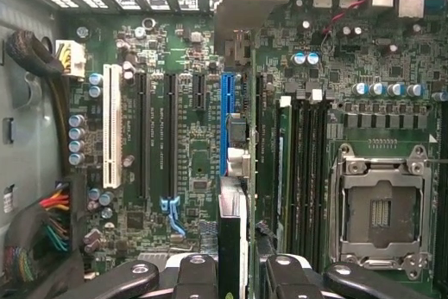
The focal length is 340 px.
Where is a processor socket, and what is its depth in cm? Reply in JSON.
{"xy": [378, 215], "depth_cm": 25.2}
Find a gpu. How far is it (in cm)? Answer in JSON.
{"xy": [231, 239], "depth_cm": 11.9}
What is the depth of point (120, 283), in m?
0.091
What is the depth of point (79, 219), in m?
0.235
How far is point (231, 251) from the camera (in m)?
0.118
